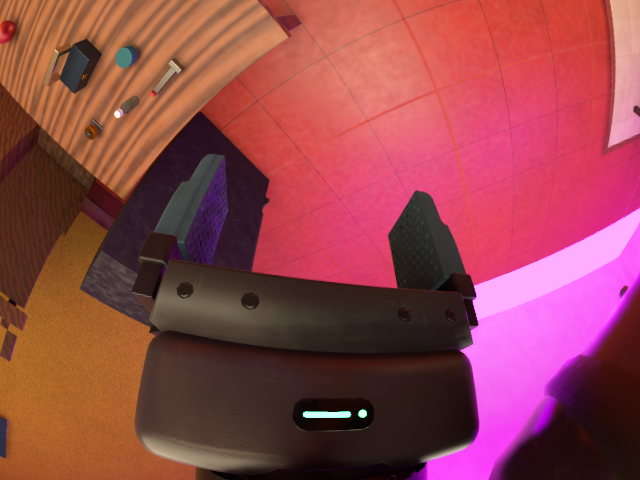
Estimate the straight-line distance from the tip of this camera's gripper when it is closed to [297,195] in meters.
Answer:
1.744

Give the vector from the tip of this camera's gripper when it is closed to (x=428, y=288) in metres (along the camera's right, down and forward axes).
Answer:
(0.048, 0.042, -0.030)

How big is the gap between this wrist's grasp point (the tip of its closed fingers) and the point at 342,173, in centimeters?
161.5

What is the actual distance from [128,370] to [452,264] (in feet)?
7.024

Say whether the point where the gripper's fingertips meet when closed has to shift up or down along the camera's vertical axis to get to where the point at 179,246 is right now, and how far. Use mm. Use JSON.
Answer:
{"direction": "down", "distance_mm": 24}

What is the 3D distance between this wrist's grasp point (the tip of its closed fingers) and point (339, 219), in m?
1.916

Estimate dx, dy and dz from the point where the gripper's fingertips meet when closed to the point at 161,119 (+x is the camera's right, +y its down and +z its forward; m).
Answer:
(-0.471, -0.338, 0.464)

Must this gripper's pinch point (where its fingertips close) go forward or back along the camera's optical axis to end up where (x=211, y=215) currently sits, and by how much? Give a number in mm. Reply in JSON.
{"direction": "back", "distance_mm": 26}

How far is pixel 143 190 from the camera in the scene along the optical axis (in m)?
0.845

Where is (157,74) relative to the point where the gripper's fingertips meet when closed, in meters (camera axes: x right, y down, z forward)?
(-0.438, -0.426, 0.353)

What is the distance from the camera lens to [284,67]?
1116mm

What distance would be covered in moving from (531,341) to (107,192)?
639.9 cm

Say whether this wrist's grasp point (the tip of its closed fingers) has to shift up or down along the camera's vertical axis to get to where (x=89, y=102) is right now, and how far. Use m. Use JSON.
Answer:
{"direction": "up", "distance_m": 0.425}

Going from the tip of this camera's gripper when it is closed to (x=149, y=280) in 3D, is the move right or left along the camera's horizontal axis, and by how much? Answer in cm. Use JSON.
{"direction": "left", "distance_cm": 5.0}

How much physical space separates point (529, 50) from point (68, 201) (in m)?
2.853

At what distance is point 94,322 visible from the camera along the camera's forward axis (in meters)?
1.235

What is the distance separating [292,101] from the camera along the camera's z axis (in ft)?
4.190

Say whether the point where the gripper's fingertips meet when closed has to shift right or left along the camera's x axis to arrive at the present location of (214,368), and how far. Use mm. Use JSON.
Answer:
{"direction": "left", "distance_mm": 22}

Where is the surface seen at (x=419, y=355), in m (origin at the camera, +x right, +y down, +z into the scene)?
(0.028, 0.032, 0.062)

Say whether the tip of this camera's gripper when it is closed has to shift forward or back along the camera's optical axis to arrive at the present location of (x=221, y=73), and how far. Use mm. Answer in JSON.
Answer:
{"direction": "forward", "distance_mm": 382}
